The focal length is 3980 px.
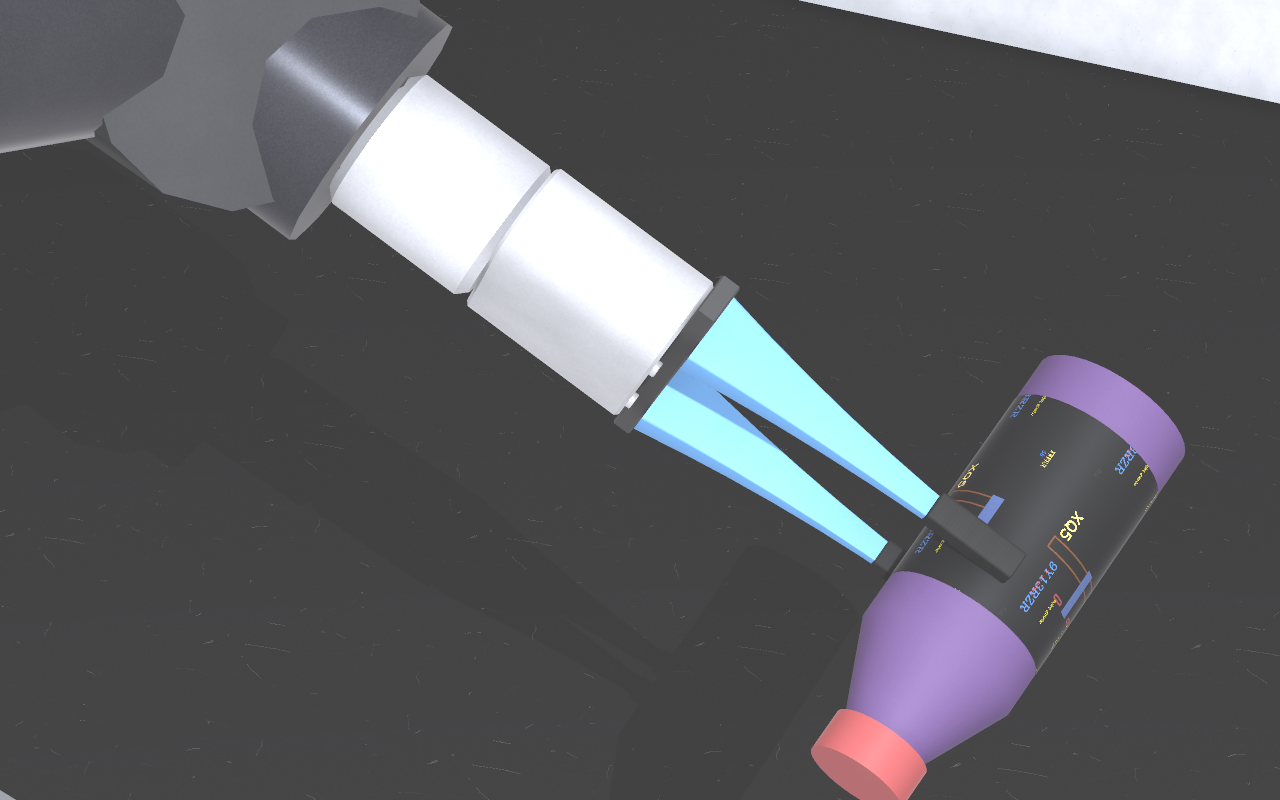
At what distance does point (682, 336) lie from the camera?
1.092 meters

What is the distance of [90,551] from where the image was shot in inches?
125.10

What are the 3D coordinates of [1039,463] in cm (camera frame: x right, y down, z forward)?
(11.2, 1.8, 111.8)

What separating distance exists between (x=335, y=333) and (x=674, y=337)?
2510mm

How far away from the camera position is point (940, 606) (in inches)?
43.35

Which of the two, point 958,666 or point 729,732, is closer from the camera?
point 958,666

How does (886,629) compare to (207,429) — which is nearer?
(886,629)

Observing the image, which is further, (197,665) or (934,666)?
(197,665)

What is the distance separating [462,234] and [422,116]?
0.035 metres

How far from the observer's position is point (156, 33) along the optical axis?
1.064 metres

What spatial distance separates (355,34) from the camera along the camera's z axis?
3.592 feet

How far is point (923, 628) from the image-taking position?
1.099m

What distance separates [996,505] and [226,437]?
7.575 ft

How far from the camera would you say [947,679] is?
3.601ft

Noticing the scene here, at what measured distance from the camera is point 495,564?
3145 mm

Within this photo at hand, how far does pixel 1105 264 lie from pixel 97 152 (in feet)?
3.415

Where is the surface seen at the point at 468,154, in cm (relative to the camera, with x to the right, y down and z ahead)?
(-4.8, -6.8, 110.8)
